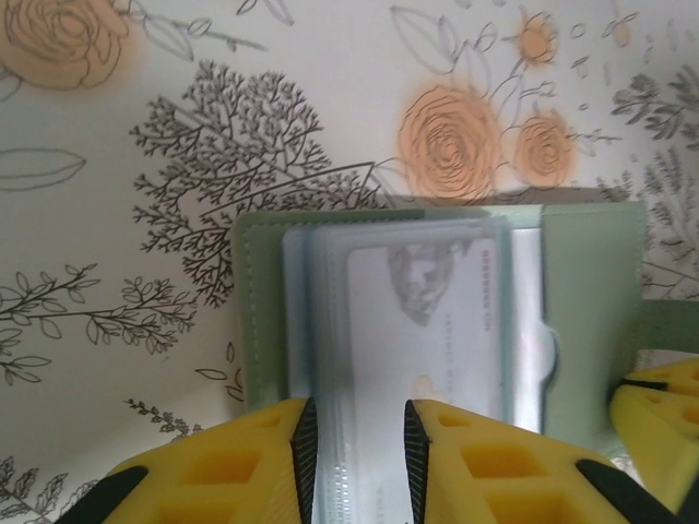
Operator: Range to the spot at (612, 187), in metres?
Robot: ~0.170 metres.
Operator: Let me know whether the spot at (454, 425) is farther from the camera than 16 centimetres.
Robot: No.
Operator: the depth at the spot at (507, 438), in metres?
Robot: ~0.070 metres.
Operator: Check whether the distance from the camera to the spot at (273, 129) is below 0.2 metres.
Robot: Yes.
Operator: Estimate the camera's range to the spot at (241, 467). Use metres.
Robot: ~0.070 metres.
